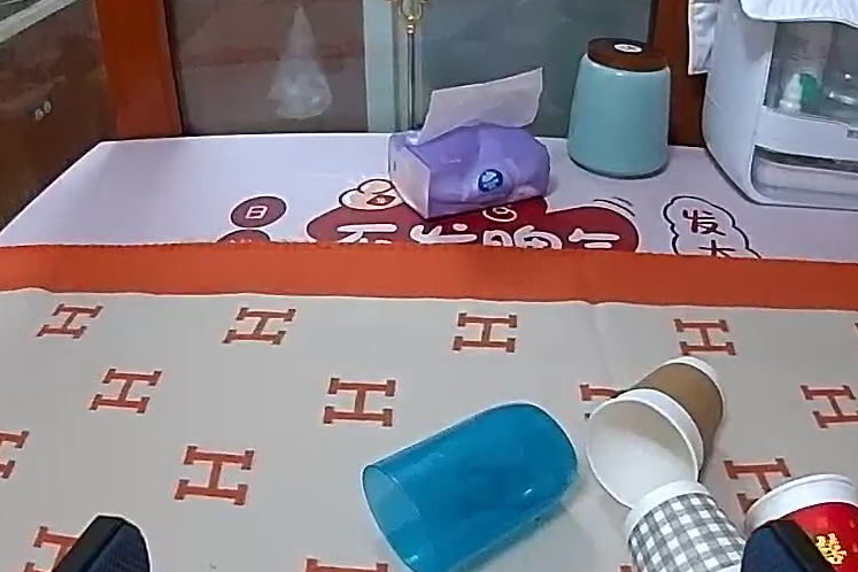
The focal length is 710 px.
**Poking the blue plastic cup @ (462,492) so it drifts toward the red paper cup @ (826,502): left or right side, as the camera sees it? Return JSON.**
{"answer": "left"}

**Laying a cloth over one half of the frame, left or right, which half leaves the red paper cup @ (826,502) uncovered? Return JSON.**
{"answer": "left"}

